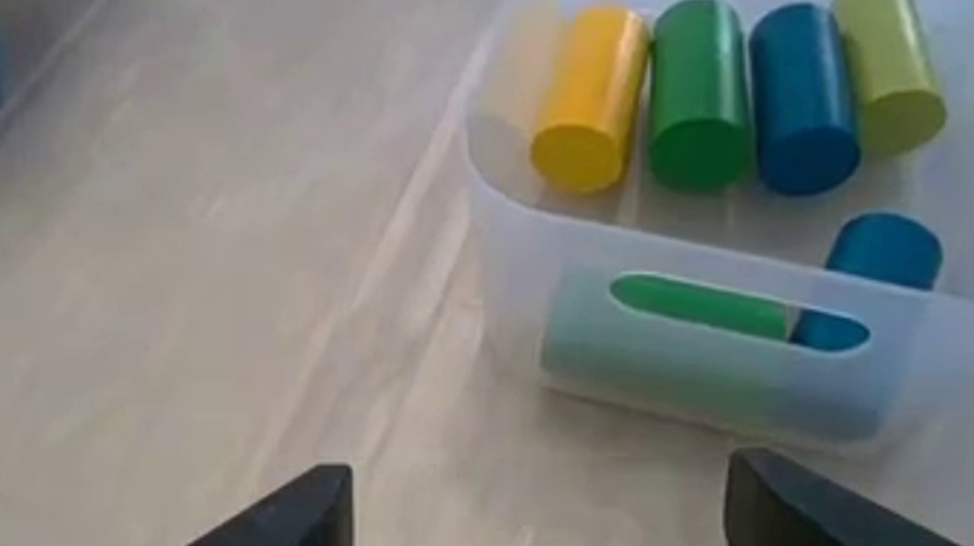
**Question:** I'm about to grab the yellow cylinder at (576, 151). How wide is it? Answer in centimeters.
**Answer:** 2.7 cm

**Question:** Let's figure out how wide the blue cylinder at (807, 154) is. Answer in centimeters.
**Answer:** 2.9 cm

